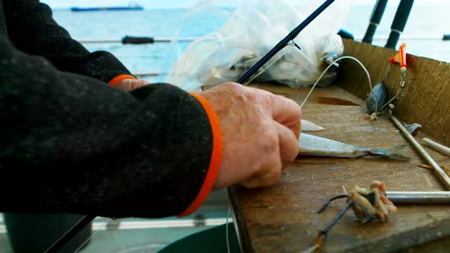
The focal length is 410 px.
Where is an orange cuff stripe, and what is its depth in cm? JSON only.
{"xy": [212, 161], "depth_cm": 34.6}
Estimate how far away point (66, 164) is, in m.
0.300
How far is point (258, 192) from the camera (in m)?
0.425
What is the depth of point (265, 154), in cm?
38.6
